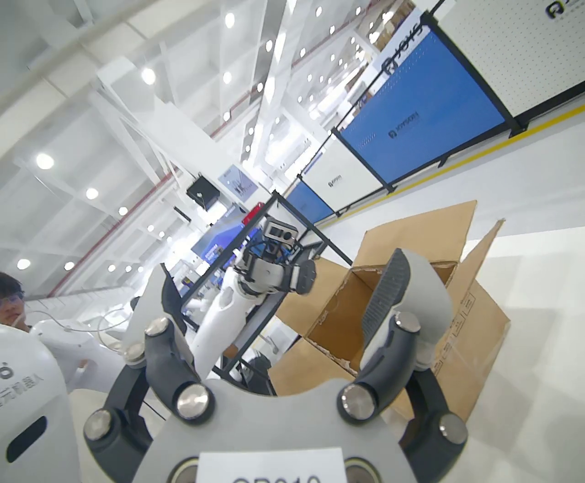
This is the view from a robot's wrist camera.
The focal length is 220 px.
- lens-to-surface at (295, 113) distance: 5.02 meters
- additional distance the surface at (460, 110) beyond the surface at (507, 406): 1.49 meters
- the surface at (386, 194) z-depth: 2.96 meters
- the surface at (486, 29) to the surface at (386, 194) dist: 1.87 meters
